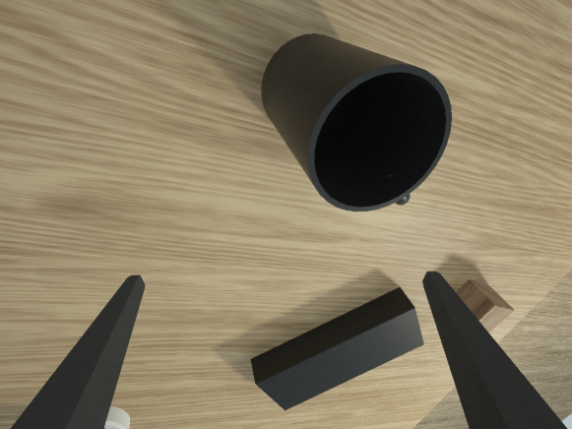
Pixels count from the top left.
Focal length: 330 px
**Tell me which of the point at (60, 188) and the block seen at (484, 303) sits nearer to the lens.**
the point at (60, 188)

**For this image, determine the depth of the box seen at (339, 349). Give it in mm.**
388 mm

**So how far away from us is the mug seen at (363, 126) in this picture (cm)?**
23 cm

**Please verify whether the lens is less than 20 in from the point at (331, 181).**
yes

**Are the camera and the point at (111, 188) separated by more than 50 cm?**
no

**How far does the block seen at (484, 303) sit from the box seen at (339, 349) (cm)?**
19 cm

